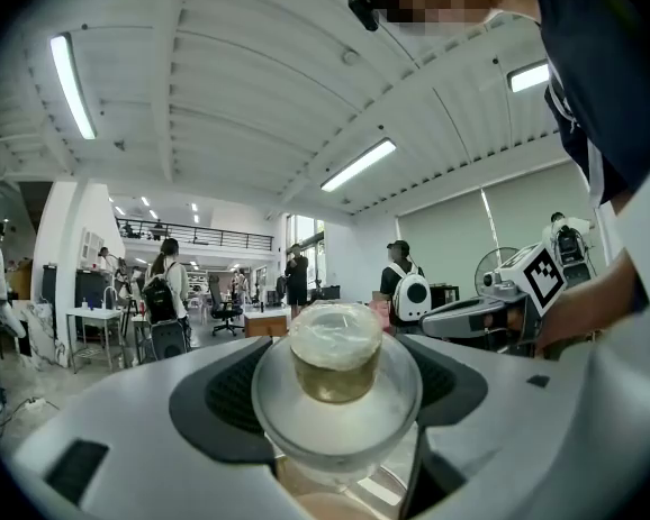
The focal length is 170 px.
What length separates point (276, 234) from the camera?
552.4 centimetres

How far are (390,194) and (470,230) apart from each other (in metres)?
1.75

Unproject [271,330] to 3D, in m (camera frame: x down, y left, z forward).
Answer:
(1.093, 0.827, 2.475)

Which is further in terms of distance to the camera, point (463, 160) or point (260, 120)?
point (463, 160)

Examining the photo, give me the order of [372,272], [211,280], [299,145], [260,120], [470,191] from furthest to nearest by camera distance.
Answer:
[372,272]
[211,280]
[470,191]
[299,145]
[260,120]

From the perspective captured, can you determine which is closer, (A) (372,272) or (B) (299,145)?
(B) (299,145)

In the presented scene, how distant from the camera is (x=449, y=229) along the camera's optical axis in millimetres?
2717

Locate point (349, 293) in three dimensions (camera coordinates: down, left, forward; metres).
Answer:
(0.903, -0.638, 4.440)

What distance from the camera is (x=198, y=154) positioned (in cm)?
184.2

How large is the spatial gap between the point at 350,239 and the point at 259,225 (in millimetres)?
3029

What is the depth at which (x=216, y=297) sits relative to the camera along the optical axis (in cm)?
299.6

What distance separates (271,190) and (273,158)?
901 millimetres

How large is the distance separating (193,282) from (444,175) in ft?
23.72

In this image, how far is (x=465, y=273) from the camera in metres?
2.49

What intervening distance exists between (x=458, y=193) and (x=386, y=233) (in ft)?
5.55

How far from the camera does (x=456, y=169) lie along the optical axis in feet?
7.54

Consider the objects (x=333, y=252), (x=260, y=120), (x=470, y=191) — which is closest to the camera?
(x=260, y=120)

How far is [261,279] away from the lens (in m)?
5.21

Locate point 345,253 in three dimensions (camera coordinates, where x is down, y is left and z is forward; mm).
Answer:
(-185, -569, 4620)

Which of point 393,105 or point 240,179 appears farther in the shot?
point 240,179

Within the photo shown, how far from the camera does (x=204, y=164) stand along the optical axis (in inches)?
81.73

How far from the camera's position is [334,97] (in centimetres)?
128.5

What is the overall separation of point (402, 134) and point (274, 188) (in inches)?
90.46
